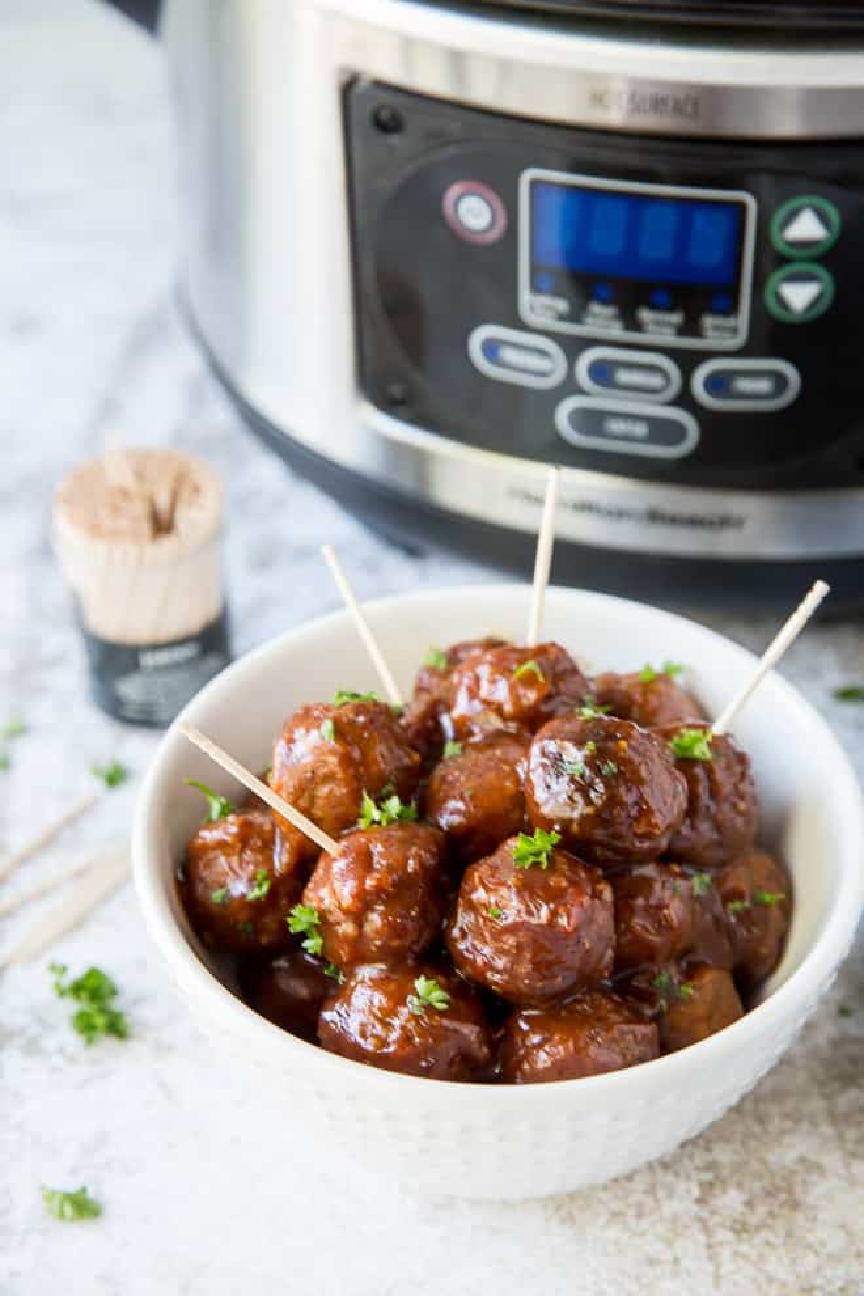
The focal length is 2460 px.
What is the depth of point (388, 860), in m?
0.454
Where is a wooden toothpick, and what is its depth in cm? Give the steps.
Location: (543, 557)
Edge pixels: (532, 647), (555, 468)
Size in pixels = sqrt((555 - 532)^2 + (647 - 468)^2) = 180 px
Real size ≈ 3.6 cm
Distance = focal length * real size / size in pixels = 2460 * 3.6 / 180 = 49.2 cm
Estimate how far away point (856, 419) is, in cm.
55.2
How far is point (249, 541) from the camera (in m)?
0.672
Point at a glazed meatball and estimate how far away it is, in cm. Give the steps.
Location: (409, 1023)
Edge pixels: (322, 1008), (490, 1038)
Size in pixels = sqrt((490 - 322)^2 + (1038 - 1008)^2) = 171 px
Real size ≈ 3.1 cm
Distance = focal length * real size / size in pixels = 2460 * 3.1 / 171 = 44.6 cm
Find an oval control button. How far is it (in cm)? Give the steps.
Location: (626, 427)
Edge pixels: (555, 418), (698, 437)
Size in pixels = sqrt((698 - 555)^2 + (437 - 418)^2) = 144 px
Real size ≈ 3.3 cm
Distance = focal length * real size / size in pixels = 2460 * 3.3 / 144 = 56.4 cm
